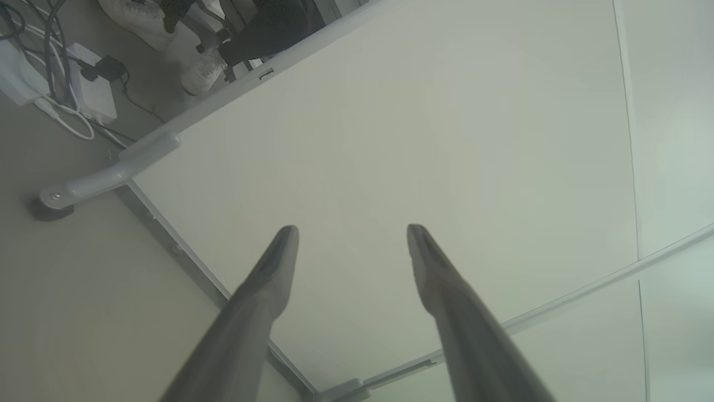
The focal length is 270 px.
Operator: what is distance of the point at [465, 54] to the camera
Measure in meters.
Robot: Estimated at 0.542 m.
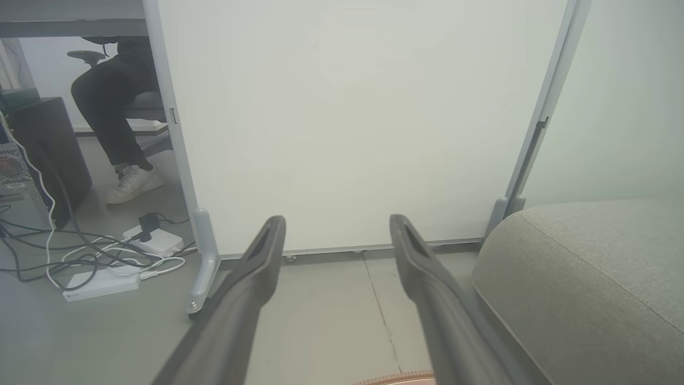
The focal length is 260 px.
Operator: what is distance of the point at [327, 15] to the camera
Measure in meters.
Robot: Estimated at 0.535 m.
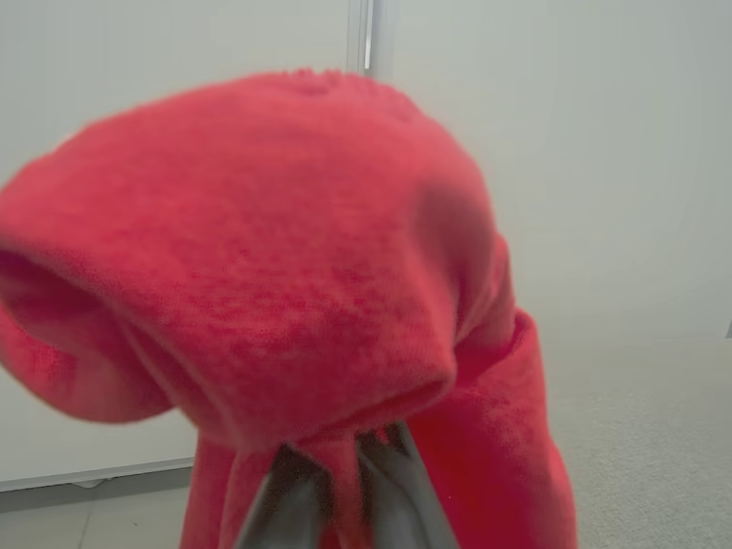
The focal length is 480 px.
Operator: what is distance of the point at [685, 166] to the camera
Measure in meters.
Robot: Estimated at 1.015 m.
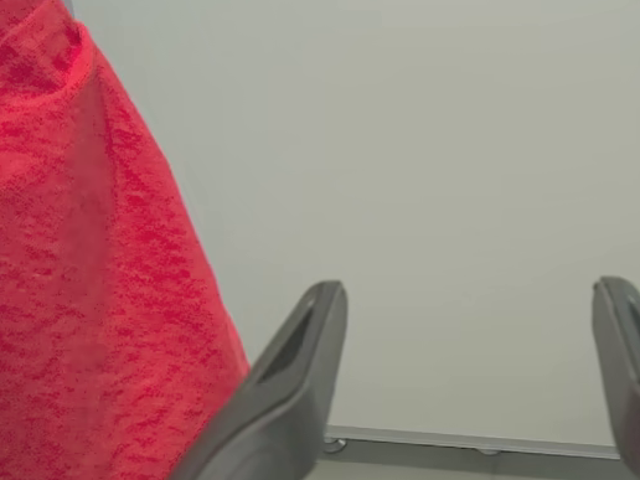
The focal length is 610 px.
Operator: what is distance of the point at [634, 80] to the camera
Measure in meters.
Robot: Estimated at 0.580 m.
